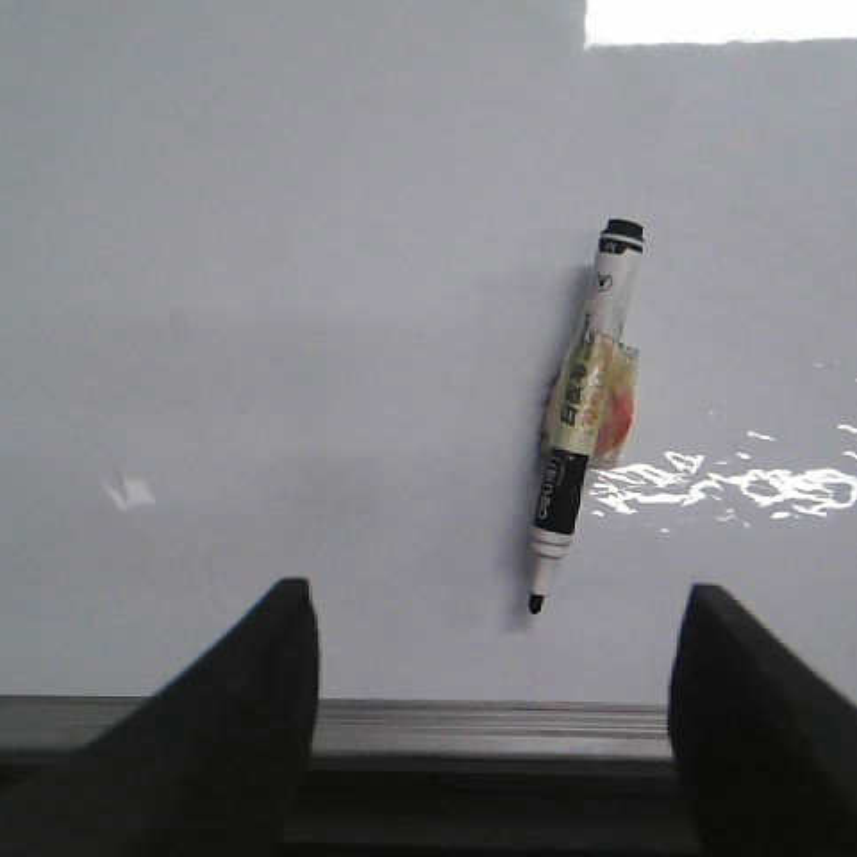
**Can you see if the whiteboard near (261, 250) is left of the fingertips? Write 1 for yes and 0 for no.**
1

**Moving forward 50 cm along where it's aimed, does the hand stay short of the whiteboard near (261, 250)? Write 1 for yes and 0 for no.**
0

